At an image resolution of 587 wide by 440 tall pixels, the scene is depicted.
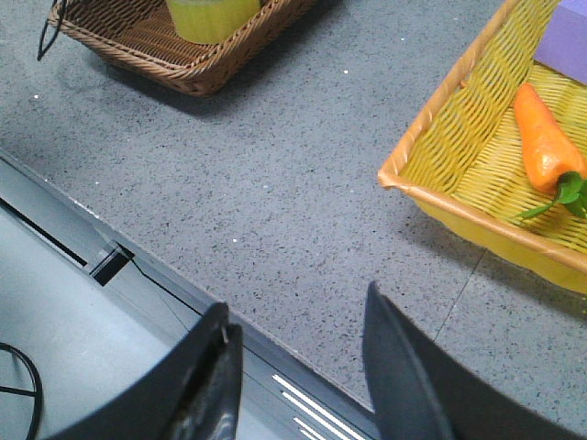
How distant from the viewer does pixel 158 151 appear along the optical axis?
1.516 feet

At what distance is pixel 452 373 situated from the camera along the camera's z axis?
77 mm

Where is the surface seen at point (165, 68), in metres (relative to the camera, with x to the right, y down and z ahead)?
(-0.120, -0.136, 0.437)

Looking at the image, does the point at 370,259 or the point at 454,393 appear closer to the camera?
the point at 454,393

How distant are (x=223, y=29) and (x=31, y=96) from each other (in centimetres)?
24.2

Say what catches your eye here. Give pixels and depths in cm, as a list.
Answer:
- carrot (546,137): 35.2 cm
- tape (212,16): 50.7 cm

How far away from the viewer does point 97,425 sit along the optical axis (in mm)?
65

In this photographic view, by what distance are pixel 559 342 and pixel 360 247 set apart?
0.150m

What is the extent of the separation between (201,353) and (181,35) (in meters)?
0.538

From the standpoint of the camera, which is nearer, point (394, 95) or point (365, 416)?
point (365, 416)

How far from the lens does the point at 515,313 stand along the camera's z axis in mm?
323

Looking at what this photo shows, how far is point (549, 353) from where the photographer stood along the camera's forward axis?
1.001 feet

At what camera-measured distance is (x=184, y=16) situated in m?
0.516

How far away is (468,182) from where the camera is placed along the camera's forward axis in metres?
0.374

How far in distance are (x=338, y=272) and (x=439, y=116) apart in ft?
0.477

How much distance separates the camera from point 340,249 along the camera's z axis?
37.1 cm

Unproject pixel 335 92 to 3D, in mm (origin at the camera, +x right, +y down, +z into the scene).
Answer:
(48, -126, 487)

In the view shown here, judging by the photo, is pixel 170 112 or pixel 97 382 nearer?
pixel 170 112
